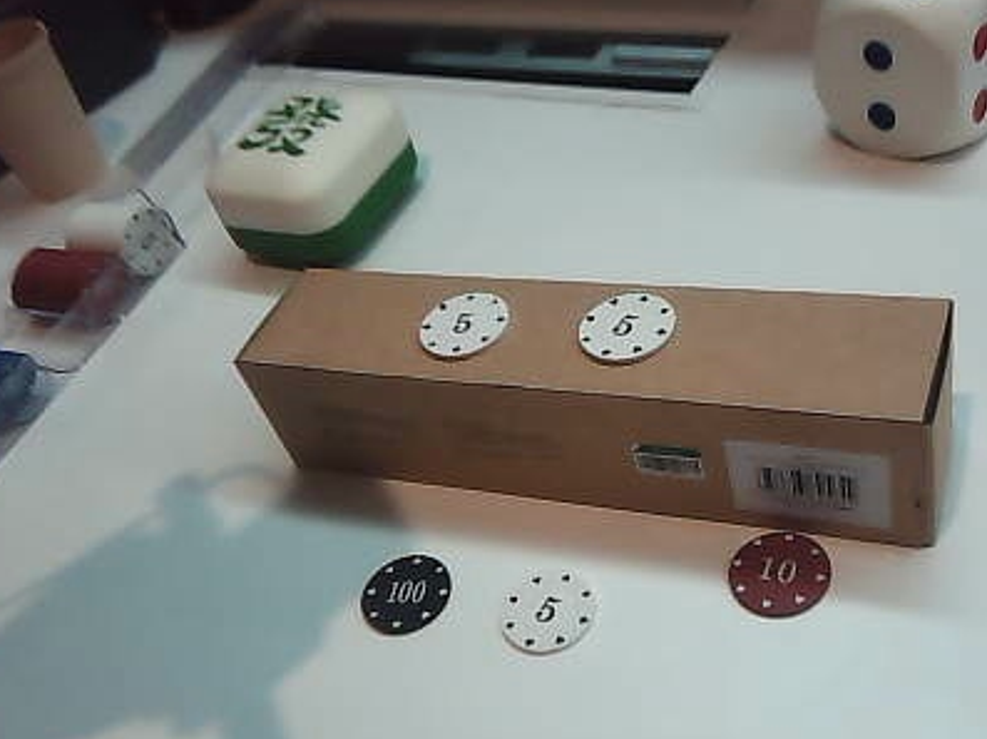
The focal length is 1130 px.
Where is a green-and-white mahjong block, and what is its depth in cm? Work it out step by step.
Pixel: (314, 162)
Endpoints: (240, 248), (389, 98)
Apparent size = √((389 - 240)² + (248 - 98)²) = 211 px
Actual size ≈ 11.8 cm
Depth = focal length × actual size / apparent size = 1130 × 11.8 / 211 = 63.2 cm
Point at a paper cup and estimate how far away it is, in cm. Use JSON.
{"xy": [28, 103], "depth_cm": 71.1}
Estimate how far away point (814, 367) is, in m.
0.404
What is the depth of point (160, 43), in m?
0.892
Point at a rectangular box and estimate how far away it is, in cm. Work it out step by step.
Pixel: (600, 399)
Endpoints: (588, 503), (599, 284)
Apparent size = √((599 - 588)² + (503 - 284)²) = 219 px
Actual size ≈ 9.0 cm
Depth = focal length × actual size / apparent size = 1130 × 9.0 / 219 = 46.4 cm
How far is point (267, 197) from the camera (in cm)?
60.3
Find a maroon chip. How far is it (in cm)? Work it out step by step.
Pixel: (779, 576)
Endpoints: (729, 574), (831, 574)
Apparent size = 831 - 729 = 102 px
Actual size ≈ 3.8 cm
Depth = focal length × actual size / apparent size = 1130 × 3.8 / 102 = 42.1 cm
